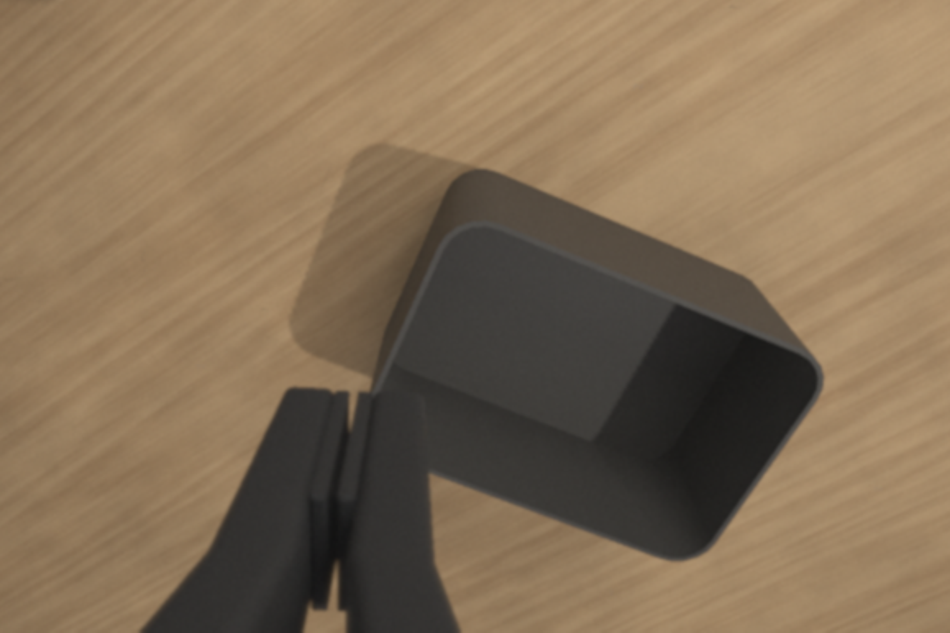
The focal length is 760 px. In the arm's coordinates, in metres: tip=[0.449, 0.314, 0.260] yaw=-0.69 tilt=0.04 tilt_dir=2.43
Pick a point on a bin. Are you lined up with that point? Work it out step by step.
Bin: pixel (593, 368)
Where the gripper would land: (442, 96)
Offset right in the picture ~ 0.088 m
Offset up in the picture ~ -0.141 m
Picture right, in the arm's axes = (cos(yaw), sin(yaw)) = (cos(-0.69), sin(-0.69)) = (0.771, -0.637)
Picture up, in the arm's axes = (-sin(yaw), cos(yaw)) = (0.637, 0.771)
Move = offset right * picture right + offset up * picture up = 0.088 * (0.771, -0.637) + (-0.141) * (0.637, 0.771) = (-0.022, -0.165) m
New position = tip + move = (0.449, 0.314) + (-0.022, -0.165) = (0.427, 0.149) m
Length of the move = sqrt((-0.022)**2 + (-0.165)**2) = 0.166 m
Lined up (within 0.02 m)? 0.166 >= 0.02, so no
